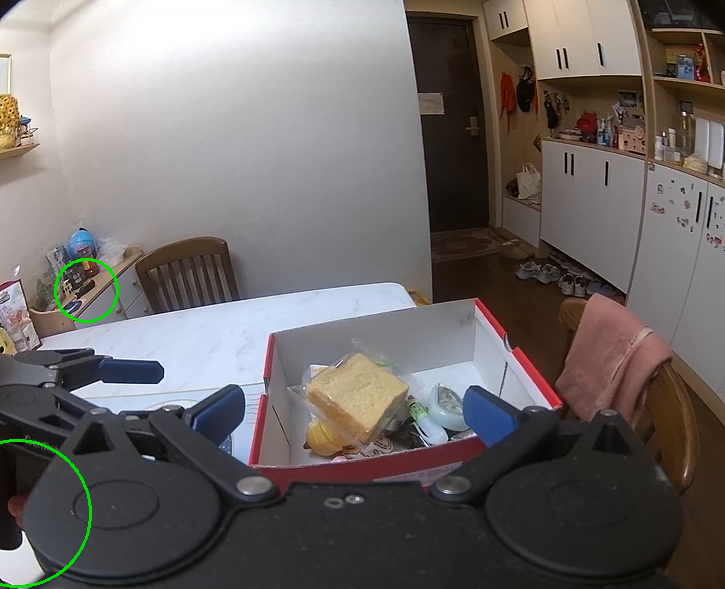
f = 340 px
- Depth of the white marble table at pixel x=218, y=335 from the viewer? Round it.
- 0.64 metres.
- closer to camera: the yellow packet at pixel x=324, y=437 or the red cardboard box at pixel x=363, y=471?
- The red cardboard box.
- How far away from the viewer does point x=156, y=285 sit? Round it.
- 1.30 metres.
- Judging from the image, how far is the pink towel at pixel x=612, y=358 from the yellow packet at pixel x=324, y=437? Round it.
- 0.47 metres.
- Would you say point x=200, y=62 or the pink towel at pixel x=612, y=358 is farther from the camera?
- Point x=200, y=62.
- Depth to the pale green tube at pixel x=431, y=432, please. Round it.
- 0.32 metres.
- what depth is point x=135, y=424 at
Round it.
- 0.07 metres.
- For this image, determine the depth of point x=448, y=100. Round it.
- 2.47 metres.
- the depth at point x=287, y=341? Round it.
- 0.43 metres.
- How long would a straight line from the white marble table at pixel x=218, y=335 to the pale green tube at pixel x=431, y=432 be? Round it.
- 0.48 metres.
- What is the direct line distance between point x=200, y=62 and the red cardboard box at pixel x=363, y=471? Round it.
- 1.45 metres.
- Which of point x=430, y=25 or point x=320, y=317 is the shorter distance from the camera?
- Point x=320, y=317.
